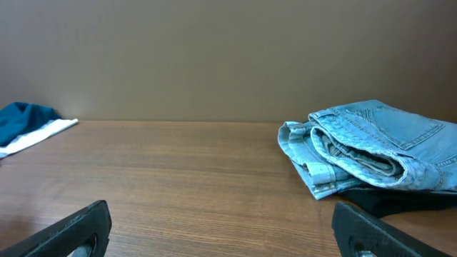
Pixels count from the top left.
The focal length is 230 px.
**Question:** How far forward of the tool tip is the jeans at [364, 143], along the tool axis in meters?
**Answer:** 0.245

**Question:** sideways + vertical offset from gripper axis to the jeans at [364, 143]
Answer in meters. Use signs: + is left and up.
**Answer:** -0.213, -0.099

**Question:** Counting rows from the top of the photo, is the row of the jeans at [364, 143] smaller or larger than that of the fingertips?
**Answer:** smaller

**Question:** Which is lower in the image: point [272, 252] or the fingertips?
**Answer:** point [272, 252]

